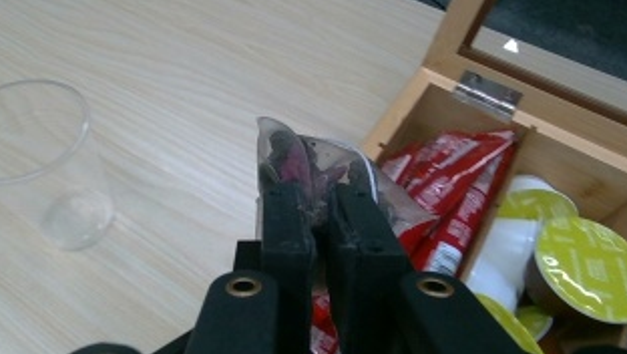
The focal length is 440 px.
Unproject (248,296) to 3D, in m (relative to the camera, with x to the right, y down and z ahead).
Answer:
(-0.010, 0.019, 0.068)

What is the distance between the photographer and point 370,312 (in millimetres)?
80

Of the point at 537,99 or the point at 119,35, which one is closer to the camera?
the point at 537,99

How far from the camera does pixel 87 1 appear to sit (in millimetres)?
428

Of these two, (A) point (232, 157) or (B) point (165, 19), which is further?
(B) point (165, 19)

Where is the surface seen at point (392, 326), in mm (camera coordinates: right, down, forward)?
(14, 27, 79)

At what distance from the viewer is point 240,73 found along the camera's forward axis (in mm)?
389

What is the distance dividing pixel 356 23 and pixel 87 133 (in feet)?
1.030

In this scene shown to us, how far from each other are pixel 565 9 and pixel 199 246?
6.218 ft

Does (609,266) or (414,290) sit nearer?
(414,290)

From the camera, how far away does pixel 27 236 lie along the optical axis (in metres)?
0.273

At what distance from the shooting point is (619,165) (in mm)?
271

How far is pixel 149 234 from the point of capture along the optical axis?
0.286 m

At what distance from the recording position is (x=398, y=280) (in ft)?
0.251

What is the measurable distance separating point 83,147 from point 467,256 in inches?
7.92

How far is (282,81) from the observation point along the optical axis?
0.389 m

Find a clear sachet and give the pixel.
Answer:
[306,161]

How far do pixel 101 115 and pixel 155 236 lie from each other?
0.125 m
